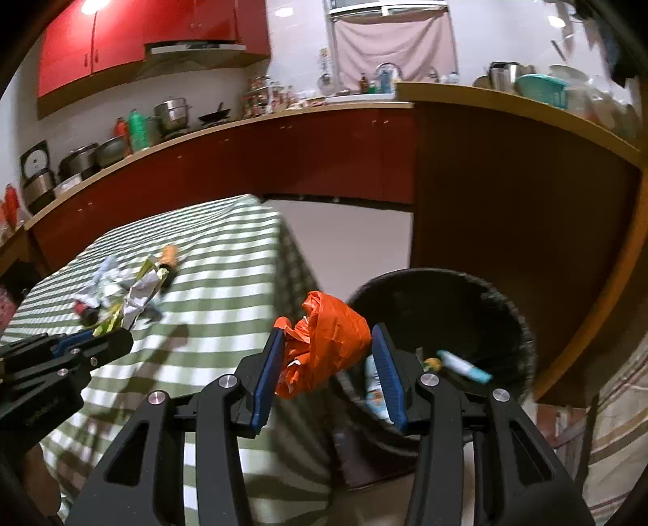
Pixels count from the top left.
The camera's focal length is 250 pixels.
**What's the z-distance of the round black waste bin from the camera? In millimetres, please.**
Approximately 220 mm.

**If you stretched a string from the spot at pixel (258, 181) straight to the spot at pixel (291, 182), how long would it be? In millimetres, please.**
Best guess: 295 mm.

